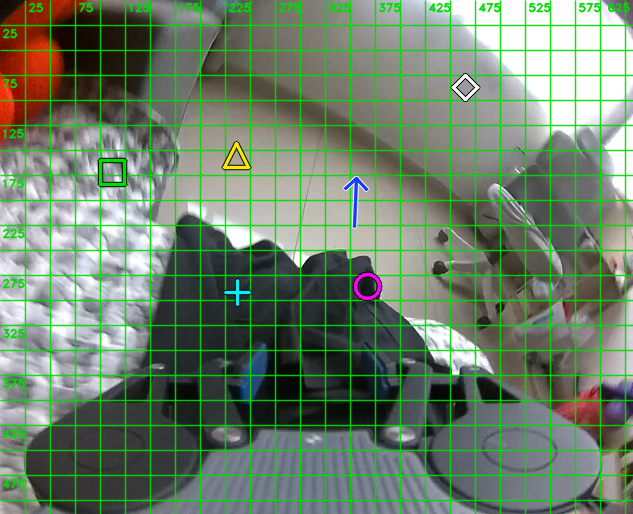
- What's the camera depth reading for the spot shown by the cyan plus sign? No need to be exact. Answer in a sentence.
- Measured from the camera, the spot shown by the cyan plus sign is 21 centimetres away.
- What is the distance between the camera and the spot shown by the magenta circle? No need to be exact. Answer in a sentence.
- From the look of it, the spot shown by the magenta circle is 25 centimetres from the camera.
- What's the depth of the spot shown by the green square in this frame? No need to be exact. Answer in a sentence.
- The spot shown by the green square is at a depth of 27 centimetres.
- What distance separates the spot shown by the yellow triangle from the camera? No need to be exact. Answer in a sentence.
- From the lens, the spot shown by the yellow triangle is about 105 centimetres away.
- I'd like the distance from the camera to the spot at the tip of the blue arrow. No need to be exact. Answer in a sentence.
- The spot at the tip of the blue arrow sits 140 centimetres from the camera.
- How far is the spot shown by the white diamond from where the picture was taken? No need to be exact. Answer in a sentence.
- Looking through the camera, the spot shown by the white diamond is about 138 centimetres away.
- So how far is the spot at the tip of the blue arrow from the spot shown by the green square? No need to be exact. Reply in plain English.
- Straight-line distance, the spot at the tip of the blue arrow to the spot shown by the green square: 128 centimetres.
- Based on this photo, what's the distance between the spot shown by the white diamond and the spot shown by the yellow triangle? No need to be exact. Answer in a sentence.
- A straight line from the spot shown by the white diamond to the spot shown by the yellow triangle would be 148 centimetres long.
